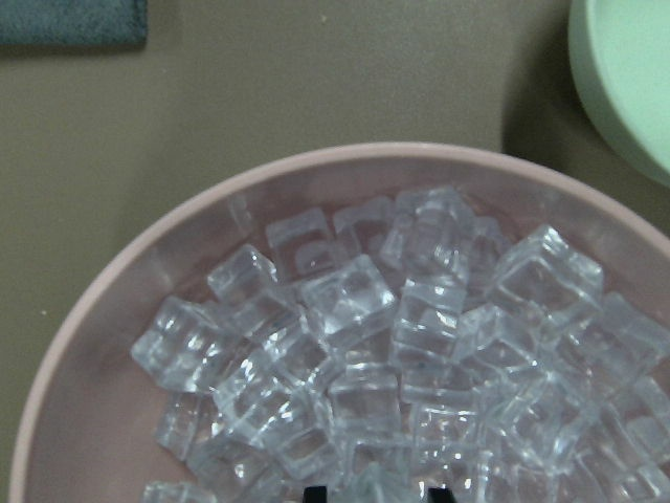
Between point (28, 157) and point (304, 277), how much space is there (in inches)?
5.99

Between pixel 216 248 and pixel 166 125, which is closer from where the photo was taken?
pixel 216 248

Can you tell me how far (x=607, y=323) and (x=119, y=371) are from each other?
149mm

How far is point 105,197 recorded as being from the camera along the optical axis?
220 millimetres

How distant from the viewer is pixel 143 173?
218 mm

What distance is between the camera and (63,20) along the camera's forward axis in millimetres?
204

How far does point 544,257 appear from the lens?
142mm

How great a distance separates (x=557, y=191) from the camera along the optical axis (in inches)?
4.67

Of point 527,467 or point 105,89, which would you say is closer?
point 527,467

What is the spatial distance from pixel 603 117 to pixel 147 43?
0.619ft

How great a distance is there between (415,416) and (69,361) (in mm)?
108

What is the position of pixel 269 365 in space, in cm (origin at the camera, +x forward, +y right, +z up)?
(16.5, -2.3, -3.9)

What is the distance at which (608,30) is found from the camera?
203mm

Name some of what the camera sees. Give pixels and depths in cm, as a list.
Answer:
- pale green bowl (628,73): 20.5 cm

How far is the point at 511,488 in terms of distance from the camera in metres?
0.162

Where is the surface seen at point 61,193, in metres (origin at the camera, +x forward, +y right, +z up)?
(0.220, -0.125, 0.026)

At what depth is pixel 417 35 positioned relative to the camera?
211mm
